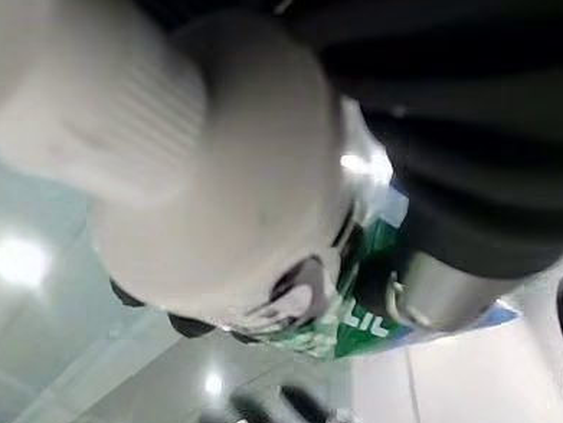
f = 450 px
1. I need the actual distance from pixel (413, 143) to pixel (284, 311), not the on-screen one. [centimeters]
About 3.6cm.
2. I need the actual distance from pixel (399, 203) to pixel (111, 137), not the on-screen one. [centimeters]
About 6.7cm.
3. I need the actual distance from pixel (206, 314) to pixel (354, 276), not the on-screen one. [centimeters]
About 4.4cm.
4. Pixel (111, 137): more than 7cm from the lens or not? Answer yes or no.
No.
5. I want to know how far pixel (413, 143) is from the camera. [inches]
Its depth is about 2.7in.
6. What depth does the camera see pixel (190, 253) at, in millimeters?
It's roughly 63mm from the lens.
